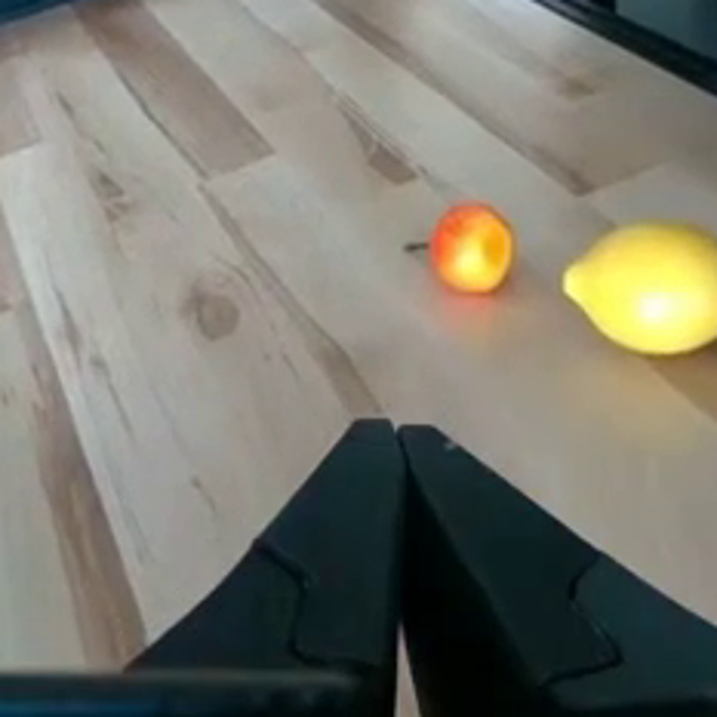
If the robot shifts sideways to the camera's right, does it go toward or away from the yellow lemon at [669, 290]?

Toward

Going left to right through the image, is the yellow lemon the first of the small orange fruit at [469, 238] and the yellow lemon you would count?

No

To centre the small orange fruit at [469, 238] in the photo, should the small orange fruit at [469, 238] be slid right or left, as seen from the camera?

Left

